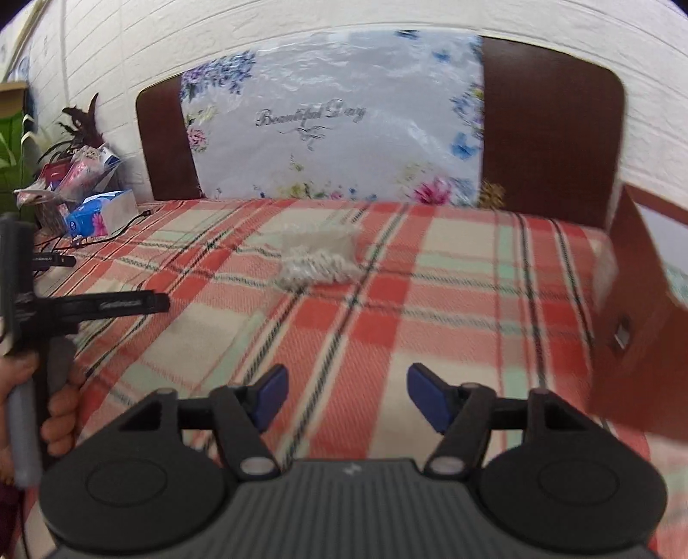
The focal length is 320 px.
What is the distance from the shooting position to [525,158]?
13.25 inches

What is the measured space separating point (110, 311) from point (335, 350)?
0.548 feet

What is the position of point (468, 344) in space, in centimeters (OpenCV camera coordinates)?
(8.2, 3.4, 21.5)

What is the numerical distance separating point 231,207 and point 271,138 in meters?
0.122

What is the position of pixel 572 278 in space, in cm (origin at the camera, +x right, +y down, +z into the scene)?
(21.4, -1.8, 25.8)

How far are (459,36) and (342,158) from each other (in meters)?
0.234

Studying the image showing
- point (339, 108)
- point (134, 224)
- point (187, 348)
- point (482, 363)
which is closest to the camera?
point (482, 363)

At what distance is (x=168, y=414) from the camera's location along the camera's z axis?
7.0 centimetres

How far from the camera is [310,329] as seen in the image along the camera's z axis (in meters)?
0.236

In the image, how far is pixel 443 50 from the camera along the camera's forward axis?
28.9 centimetres

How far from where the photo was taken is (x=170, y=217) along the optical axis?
45.3cm

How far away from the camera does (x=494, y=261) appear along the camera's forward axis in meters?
0.289

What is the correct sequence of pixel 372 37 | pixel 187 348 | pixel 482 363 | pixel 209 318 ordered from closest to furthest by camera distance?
pixel 482 363 → pixel 187 348 → pixel 209 318 → pixel 372 37

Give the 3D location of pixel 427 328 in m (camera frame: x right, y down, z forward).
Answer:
(0.055, 0.023, 0.230)

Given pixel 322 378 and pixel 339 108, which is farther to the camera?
pixel 339 108

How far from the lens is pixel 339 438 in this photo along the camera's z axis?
166 mm

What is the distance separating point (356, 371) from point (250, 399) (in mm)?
113

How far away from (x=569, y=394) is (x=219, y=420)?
0.206m

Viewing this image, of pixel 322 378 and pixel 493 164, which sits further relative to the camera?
pixel 493 164

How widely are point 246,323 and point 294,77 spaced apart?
0.339 meters

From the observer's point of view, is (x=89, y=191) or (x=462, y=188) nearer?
(x=462, y=188)

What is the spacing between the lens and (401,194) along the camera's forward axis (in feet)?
1.386

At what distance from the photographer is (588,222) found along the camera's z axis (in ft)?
1.137
